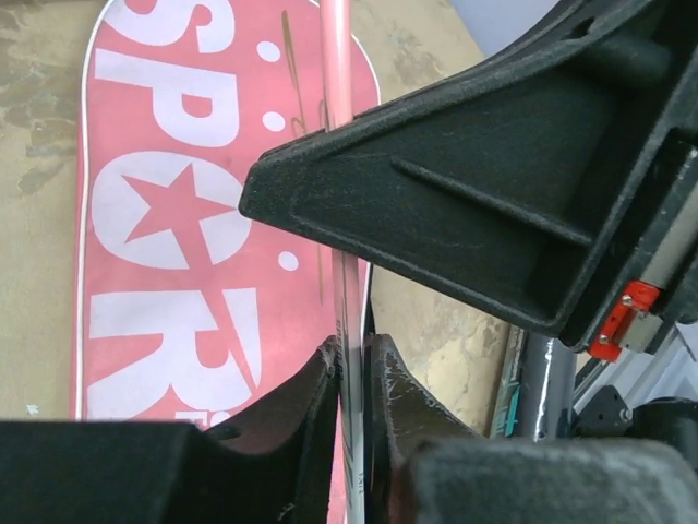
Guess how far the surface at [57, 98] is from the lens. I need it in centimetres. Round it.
36 cm
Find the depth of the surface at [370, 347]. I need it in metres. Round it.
0.13 m
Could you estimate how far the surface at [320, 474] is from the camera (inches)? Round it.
4 in
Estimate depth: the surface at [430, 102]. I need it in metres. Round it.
0.10 m
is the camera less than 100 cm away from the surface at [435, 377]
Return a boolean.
true
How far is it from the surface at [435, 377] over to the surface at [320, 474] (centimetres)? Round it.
35 cm
